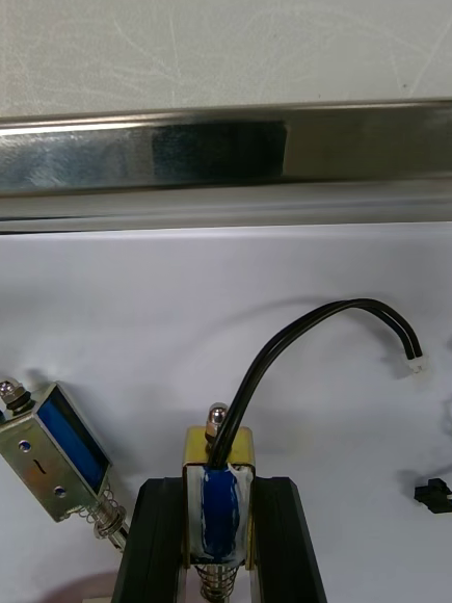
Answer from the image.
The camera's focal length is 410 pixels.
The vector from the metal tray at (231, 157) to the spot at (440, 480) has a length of 109 mm.
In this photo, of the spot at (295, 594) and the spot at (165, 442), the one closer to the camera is the spot at (295, 594).
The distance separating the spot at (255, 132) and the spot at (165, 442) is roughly 85 mm.
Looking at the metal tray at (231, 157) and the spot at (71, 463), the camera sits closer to the metal tray at (231, 157).
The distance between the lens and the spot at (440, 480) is 117 mm.
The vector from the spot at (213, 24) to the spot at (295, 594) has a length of 111 mm.
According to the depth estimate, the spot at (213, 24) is 86 mm from the camera.
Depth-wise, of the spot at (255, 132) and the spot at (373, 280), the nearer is the spot at (255, 132).
